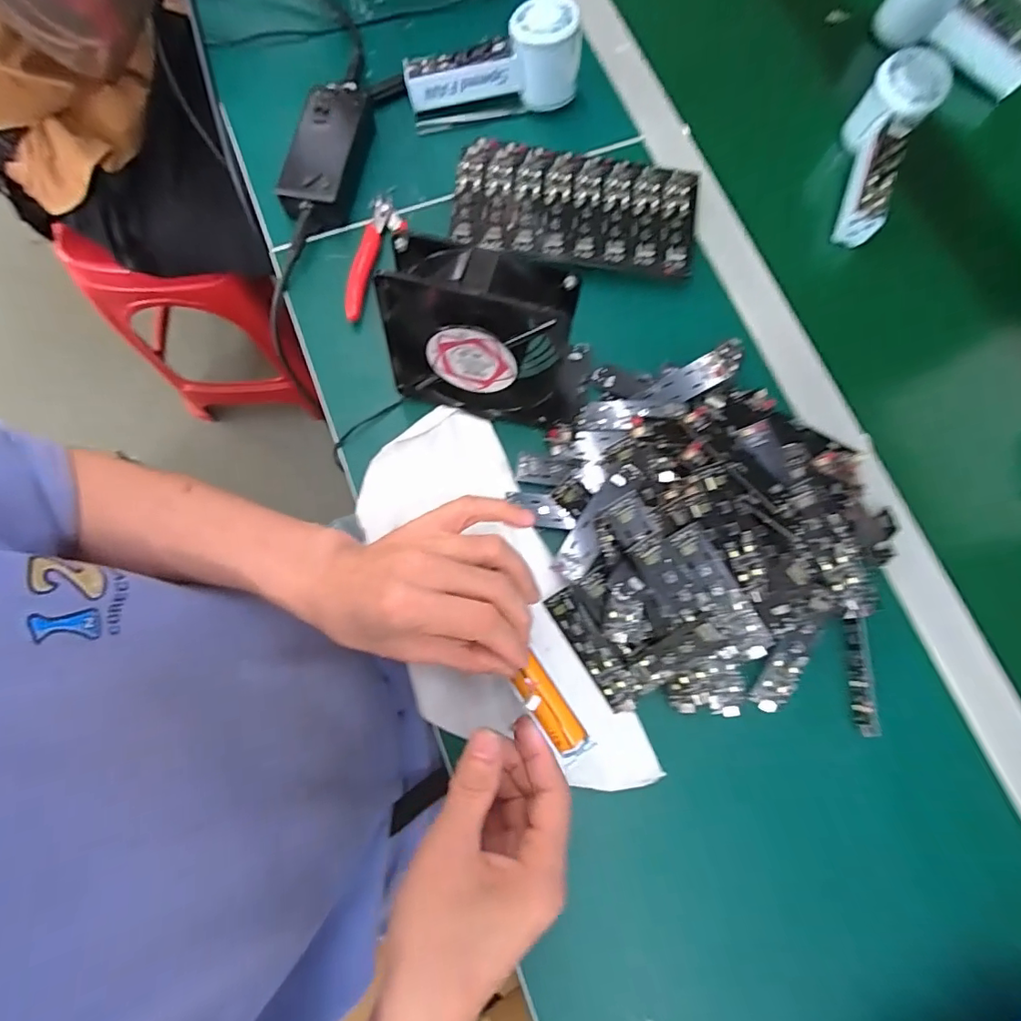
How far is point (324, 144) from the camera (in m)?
0.419
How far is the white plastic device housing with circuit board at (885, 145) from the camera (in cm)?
45.3
